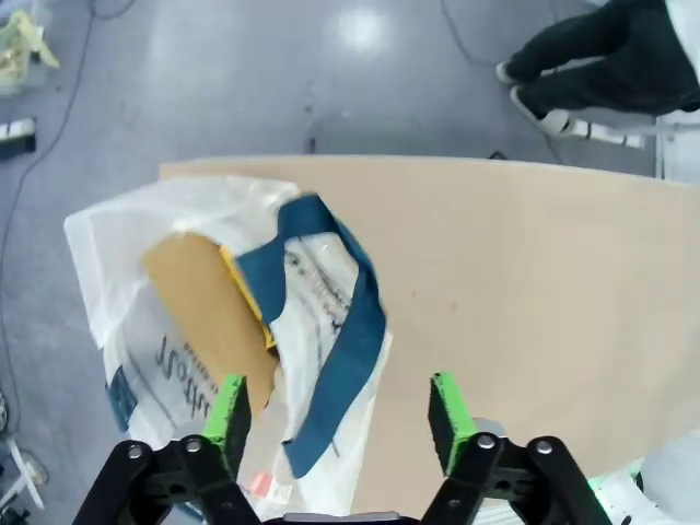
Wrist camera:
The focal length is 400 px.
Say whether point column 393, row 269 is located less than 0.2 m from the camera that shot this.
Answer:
No
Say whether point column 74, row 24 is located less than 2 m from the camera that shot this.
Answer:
Yes
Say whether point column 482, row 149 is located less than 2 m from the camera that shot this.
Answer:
Yes
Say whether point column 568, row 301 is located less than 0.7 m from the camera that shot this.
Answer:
Yes
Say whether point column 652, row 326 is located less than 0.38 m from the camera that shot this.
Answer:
No
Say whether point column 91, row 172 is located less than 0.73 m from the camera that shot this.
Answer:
No
